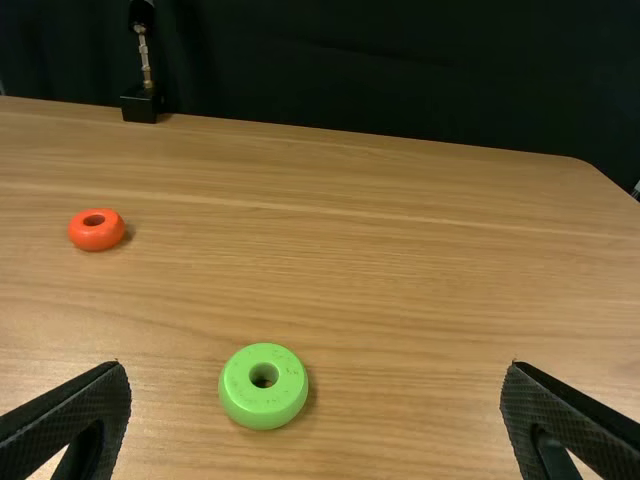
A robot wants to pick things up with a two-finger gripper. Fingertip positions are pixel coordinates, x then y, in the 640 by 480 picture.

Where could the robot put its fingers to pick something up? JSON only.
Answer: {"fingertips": [[57, 244], [138, 227]]}

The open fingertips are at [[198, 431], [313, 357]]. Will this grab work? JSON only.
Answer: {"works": true}

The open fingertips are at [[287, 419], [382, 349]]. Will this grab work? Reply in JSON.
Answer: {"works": false, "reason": "finger_hits_object"}

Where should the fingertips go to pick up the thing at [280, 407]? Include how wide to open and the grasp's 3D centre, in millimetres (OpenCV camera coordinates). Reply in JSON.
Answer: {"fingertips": [[201, 391], [323, 394]], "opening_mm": 74, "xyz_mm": [-31, 93, 237]}

